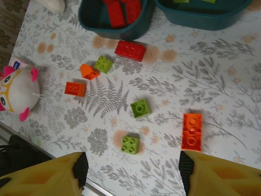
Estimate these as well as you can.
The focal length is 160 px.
* **the plush doll near (16, 94) L/R of the fingertips:** Left
* **jaw tips to the plush doll near (16, 94) forward along the approach axis:** 11.6 in
